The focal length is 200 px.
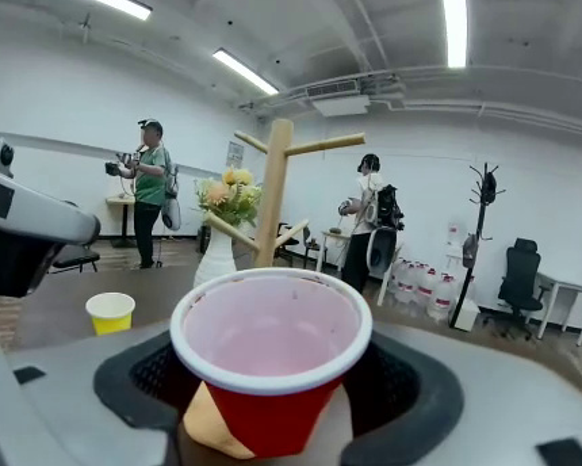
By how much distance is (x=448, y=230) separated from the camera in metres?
2.486

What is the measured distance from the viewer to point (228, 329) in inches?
4.10

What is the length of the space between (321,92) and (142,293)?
11.191 feet

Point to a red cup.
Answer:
(274, 396)

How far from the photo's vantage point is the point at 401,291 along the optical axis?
2528mm

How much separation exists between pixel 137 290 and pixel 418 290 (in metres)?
2.927

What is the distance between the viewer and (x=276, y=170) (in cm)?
17.9

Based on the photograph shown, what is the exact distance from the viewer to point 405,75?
89.40 inches

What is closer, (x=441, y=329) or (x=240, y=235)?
(x=240, y=235)

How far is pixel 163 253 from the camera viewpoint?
2.764m

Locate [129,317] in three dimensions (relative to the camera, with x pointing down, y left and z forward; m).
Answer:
(0.130, 0.235, 0.242)

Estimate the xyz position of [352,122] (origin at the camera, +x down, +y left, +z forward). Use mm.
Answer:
(-1983, -1149, 3357)

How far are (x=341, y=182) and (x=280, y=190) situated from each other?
3530 millimetres

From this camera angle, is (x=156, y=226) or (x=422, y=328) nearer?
(x=422, y=328)

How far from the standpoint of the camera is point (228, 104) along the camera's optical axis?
141.53 inches

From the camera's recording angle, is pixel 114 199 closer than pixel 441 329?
No

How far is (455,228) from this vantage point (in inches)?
94.74

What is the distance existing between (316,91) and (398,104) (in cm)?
129.6
